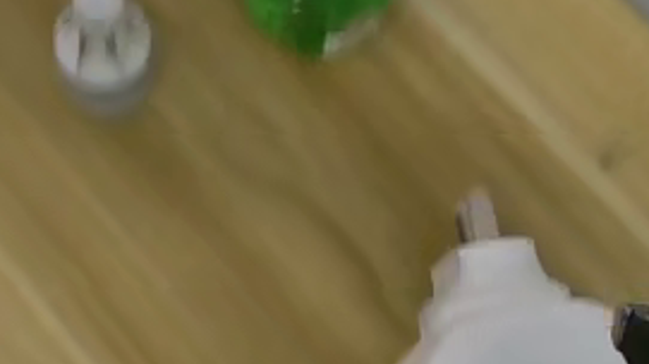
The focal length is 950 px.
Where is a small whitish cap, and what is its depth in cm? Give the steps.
Location: (104, 41)
Edge pixels: (66, 6), (142, 82)
Size in pixels = √((142 − 66)² + (82 − 6)²) = 107 px
Real size ≈ 2.8 cm
Distance = focal length × real size / size in pixels = 950 × 2.8 / 107 = 24.9 cm
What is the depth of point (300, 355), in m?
0.250
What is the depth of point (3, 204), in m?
0.251
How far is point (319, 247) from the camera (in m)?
0.258
